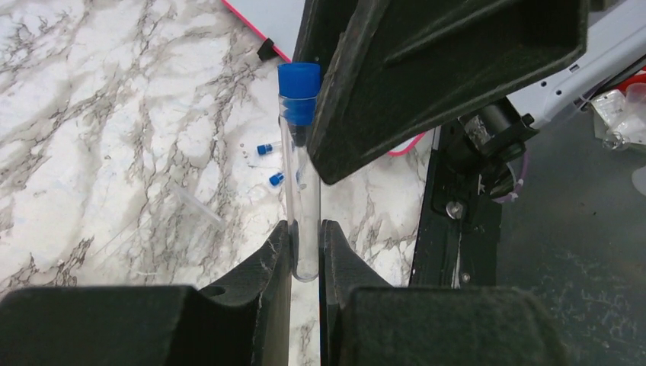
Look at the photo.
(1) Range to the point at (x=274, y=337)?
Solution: 7.8 cm.
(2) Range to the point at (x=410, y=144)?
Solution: 45.9 cm.
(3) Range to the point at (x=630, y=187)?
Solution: 59.7 cm.
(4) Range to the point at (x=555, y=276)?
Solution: 48.1 cm.
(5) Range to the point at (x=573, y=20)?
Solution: 8.4 cm.
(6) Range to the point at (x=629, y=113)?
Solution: 64.5 cm.
